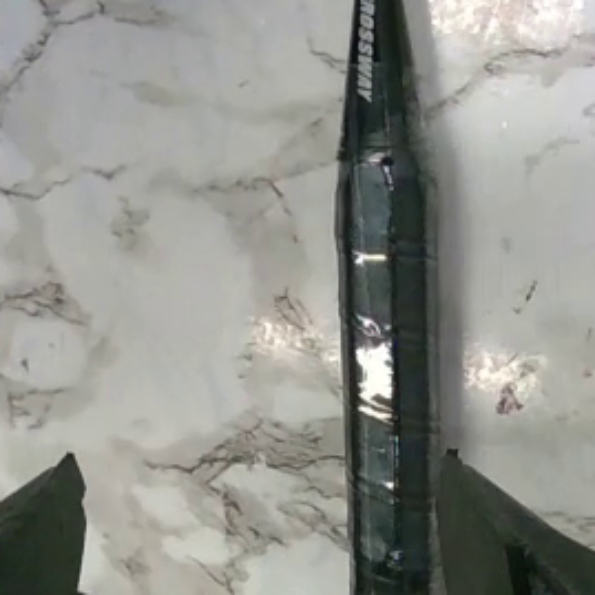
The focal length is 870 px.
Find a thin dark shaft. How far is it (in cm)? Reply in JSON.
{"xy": [383, 186], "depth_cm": 21.7}
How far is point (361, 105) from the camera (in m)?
0.21
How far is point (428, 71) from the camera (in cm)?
22.6
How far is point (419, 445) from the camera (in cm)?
23.2
